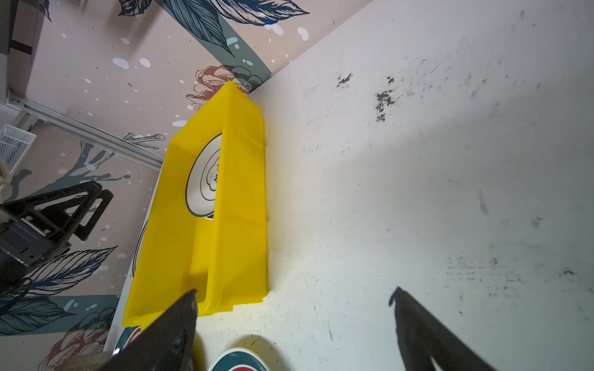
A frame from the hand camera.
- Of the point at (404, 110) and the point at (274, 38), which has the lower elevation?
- The point at (404, 110)
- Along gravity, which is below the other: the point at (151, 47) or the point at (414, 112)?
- The point at (414, 112)
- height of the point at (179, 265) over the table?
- ~34 millimeters
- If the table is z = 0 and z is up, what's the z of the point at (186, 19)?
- ~180 millimeters
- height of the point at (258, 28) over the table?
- ~81 millimeters
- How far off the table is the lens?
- ~236 millimeters
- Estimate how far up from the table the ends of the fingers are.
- ~152 millimeters
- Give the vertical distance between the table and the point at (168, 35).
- ~190 millimeters
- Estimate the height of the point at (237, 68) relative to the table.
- ~52 millimeters
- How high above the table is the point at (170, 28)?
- ~193 millimeters
